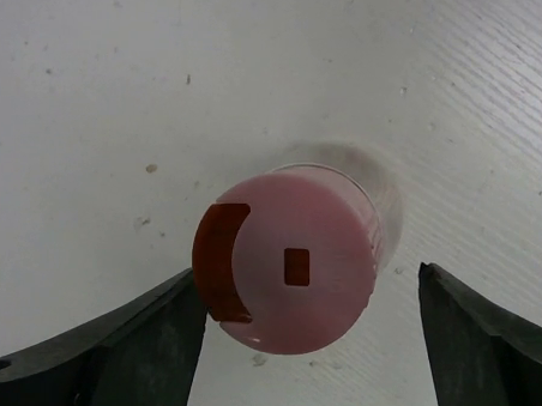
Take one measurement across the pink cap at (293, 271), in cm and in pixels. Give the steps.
Actual span: about 4.5 cm
Endpoints: (265, 173), (315, 348)
Span in the image = sqrt((315 - 265)^2 + (348 - 173)^2) = 182 px
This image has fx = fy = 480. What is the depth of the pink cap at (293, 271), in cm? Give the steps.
Depth = focal length * actual span / span in the image = 480 * 4.5 / 182 = 11.9 cm
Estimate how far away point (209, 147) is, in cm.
22.2
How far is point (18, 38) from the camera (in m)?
0.228
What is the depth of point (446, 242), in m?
0.212
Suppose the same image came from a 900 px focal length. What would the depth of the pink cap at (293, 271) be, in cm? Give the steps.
Depth = focal length * actual span / span in the image = 900 * 4.5 / 182 = 22.3 cm
